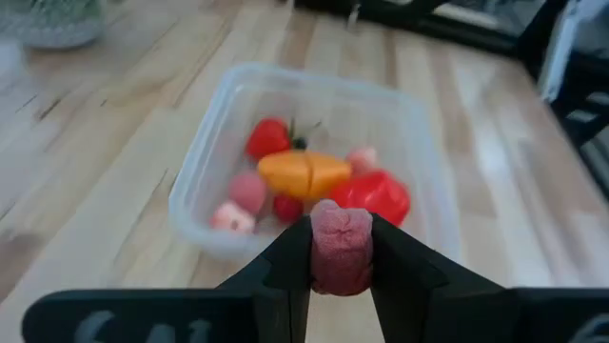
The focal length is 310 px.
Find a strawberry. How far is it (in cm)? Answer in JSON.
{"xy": [288, 206], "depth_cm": 23.5}
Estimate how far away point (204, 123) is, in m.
0.206
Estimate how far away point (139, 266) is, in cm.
20.6
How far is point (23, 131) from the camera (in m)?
0.258
